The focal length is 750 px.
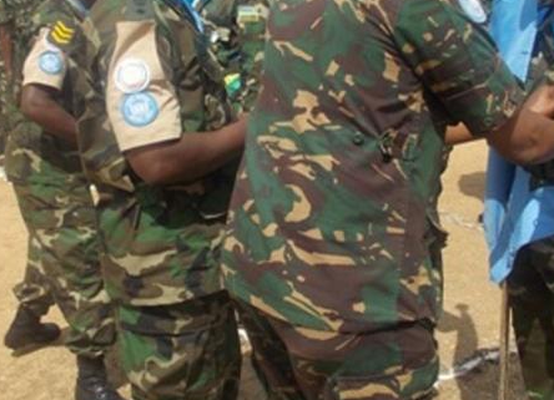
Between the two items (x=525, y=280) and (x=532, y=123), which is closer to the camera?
(x=532, y=123)

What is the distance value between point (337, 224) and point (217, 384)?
3.41ft

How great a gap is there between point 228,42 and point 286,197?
3.49 metres

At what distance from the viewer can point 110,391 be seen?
12.3 feet

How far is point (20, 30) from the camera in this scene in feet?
25.7

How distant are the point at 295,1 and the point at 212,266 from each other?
98 cm

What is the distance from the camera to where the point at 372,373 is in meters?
1.76

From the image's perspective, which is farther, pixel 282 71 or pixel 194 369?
pixel 194 369

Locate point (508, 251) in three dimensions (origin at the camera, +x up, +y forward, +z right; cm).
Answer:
(-17, 267, 80)

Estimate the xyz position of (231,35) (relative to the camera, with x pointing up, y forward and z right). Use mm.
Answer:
(1147, 5117, -317)

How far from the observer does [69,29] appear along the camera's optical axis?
10.8 feet

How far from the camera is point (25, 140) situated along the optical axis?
12.3 feet

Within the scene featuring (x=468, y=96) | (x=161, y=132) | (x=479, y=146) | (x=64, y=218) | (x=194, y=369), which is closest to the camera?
(x=468, y=96)

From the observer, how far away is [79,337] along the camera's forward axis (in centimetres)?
372

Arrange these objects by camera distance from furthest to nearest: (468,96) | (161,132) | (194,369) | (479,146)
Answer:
1. (479,146)
2. (194,369)
3. (161,132)
4. (468,96)

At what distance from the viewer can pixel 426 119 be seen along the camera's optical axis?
67.0 inches

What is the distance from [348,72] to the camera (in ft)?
5.28

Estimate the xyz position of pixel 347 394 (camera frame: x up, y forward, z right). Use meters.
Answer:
(-0.45, 1.78, 0.16)

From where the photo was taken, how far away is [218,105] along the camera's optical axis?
7.52ft

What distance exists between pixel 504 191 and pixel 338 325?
4.13 feet

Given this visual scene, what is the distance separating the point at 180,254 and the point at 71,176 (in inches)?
62.9

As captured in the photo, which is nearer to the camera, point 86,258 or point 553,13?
point 553,13

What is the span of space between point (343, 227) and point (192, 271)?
0.78 m
